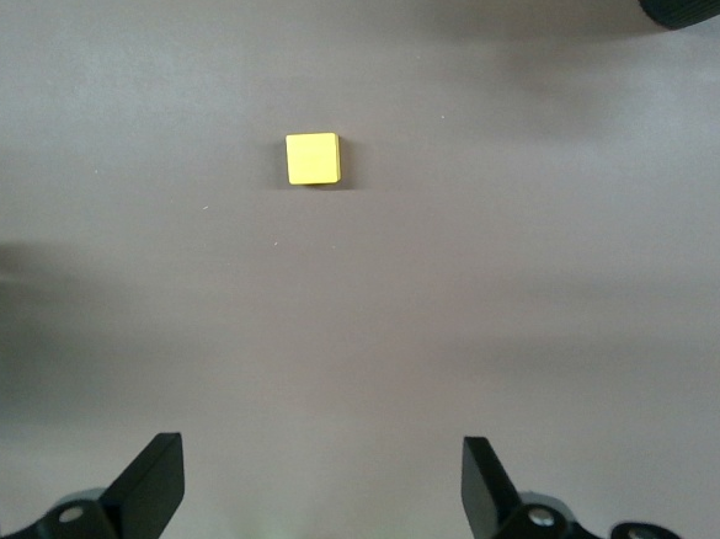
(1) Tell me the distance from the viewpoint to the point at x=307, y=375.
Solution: 58.8 centimeters.
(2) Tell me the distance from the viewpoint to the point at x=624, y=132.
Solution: 51.1 centimeters.
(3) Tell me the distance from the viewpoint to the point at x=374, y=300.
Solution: 56.3 centimeters.
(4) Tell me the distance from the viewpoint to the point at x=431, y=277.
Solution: 55.4 centimeters.
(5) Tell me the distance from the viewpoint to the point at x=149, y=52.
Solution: 51.1 centimeters.
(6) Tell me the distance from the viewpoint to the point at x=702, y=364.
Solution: 56.4 centimeters.
